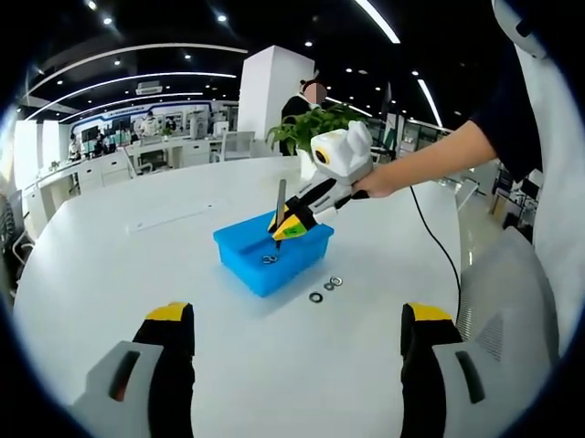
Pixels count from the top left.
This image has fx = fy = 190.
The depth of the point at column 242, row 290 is 24.9 centimetres.
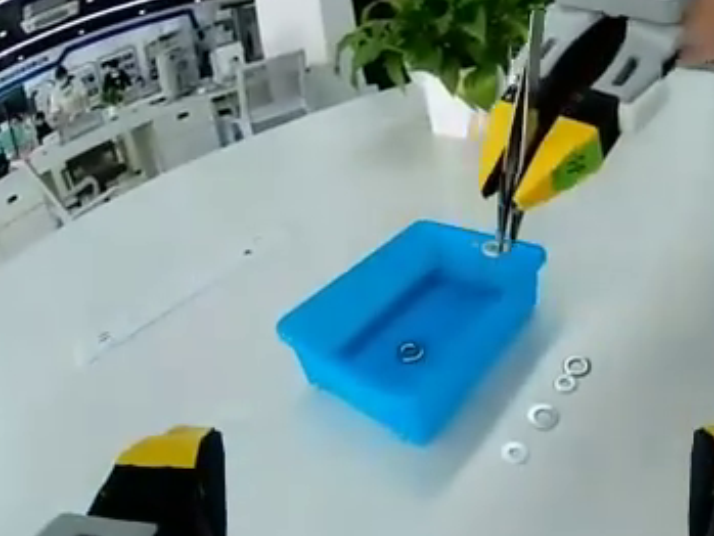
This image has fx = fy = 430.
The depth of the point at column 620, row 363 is 24.7 centimetres.
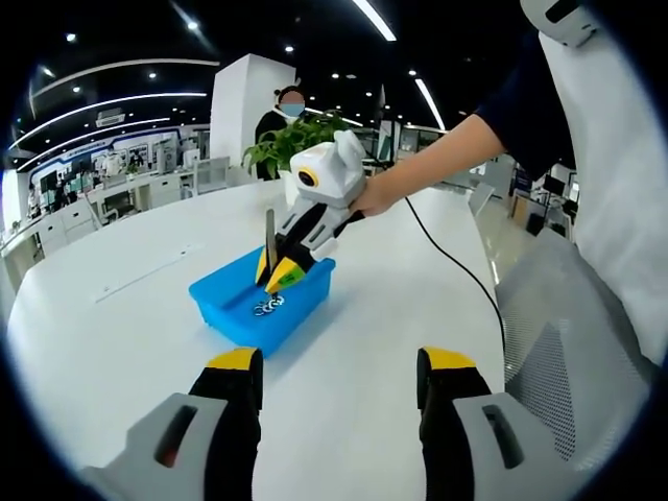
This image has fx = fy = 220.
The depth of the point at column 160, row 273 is 31.0 centimetres.
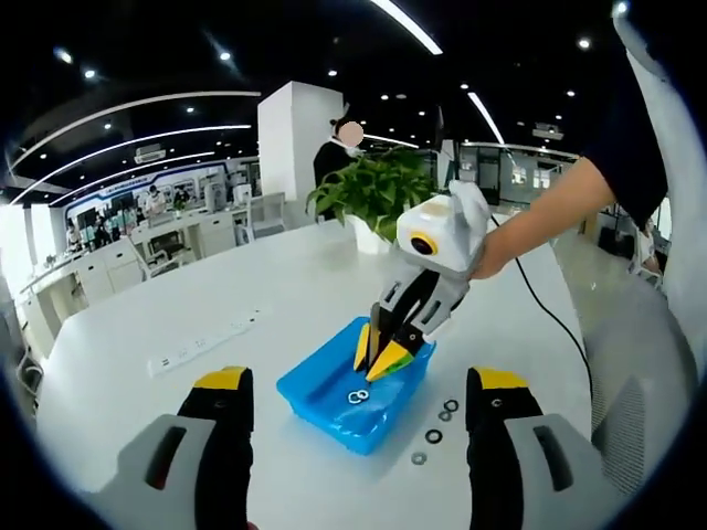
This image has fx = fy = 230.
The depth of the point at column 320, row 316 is 43.1 centimetres.
